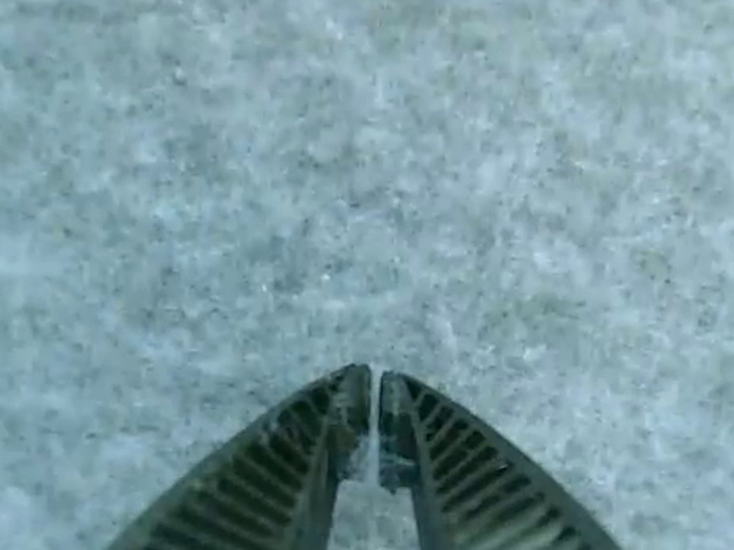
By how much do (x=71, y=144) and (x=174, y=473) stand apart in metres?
0.07

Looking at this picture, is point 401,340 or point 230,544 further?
point 401,340

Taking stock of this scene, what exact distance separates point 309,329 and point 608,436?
0.06 metres

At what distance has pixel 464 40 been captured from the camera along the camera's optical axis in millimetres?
143

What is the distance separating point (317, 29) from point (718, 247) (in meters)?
0.09

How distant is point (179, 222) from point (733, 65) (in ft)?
0.38

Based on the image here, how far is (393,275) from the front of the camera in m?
0.14

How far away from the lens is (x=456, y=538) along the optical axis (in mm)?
87

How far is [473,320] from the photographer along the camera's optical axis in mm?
137

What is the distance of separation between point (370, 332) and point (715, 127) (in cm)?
8.0

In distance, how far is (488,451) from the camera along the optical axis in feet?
0.34

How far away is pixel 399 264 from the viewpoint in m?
0.14

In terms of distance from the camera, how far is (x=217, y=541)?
88 mm

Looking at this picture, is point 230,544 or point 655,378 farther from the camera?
point 655,378

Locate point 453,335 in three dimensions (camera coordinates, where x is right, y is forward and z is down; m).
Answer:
(0.017, 0.137, 0.012)

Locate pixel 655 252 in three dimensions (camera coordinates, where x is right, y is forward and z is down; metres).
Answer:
(0.057, 0.136, -0.004)

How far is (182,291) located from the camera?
14.1 centimetres

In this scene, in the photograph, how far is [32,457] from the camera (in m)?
0.14

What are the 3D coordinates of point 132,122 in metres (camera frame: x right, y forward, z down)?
(-0.047, 0.146, -0.031)

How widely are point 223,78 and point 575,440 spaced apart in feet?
0.33

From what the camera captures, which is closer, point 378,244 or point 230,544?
point 230,544
